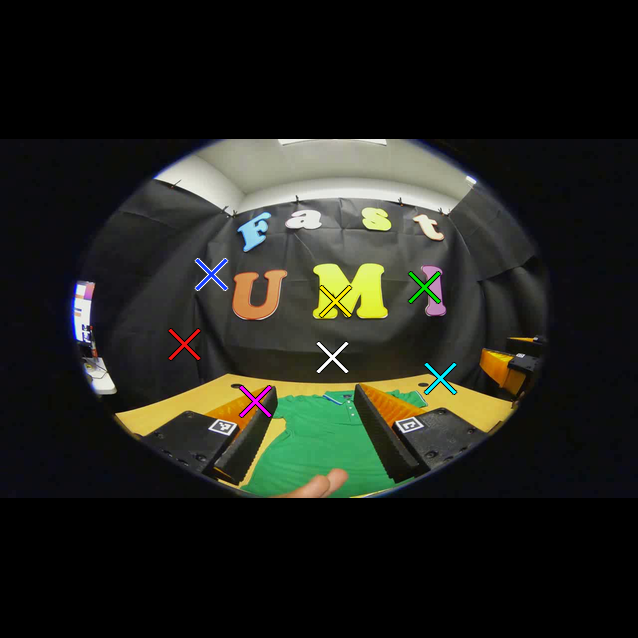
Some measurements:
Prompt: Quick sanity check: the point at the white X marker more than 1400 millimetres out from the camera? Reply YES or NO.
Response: NO

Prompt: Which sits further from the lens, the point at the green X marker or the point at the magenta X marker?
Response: the point at the green X marker

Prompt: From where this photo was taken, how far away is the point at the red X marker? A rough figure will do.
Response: around 619 millimetres

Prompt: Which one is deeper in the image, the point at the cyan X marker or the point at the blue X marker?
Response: the point at the blue X marker

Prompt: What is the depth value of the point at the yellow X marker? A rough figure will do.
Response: around 706 millimetres

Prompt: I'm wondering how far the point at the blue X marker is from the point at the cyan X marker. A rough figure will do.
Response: around 1416 millimetres

